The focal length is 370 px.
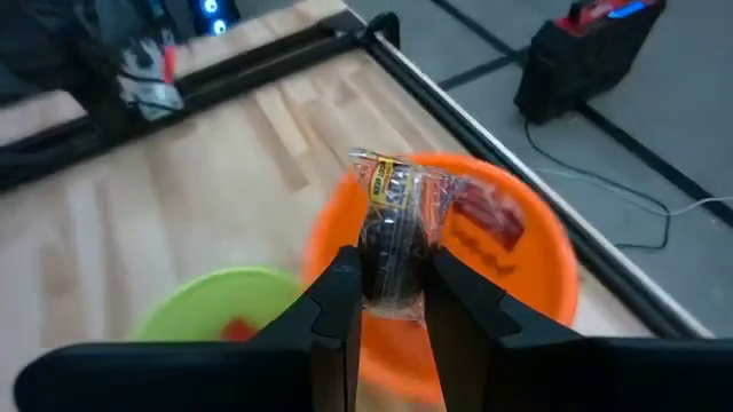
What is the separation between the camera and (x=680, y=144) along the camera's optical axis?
150.5 centimetres

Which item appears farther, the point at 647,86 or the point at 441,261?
the point at 647,86

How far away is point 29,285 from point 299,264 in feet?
0.958

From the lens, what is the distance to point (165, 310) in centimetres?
25.4

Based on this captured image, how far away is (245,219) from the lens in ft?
1.383

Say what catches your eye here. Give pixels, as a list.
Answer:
- clear wrapper (389,223)

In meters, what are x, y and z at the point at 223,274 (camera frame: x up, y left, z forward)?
(-0.048, 0.100, 0.262)

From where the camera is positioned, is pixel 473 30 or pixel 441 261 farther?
pixel 473 30

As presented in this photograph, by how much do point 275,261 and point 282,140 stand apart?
174 millimetres

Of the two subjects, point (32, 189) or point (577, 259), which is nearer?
point (577, 259)

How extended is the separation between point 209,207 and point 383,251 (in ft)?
1.263

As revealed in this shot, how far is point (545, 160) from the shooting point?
1505 mm

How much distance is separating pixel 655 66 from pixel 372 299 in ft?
7.487

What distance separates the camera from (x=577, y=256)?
0.365 metres

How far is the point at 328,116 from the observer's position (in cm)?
50.6

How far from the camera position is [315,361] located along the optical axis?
0.123 ft

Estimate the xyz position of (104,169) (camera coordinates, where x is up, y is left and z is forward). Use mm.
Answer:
(46, 340, 480)

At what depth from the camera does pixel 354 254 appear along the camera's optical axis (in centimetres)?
9.8
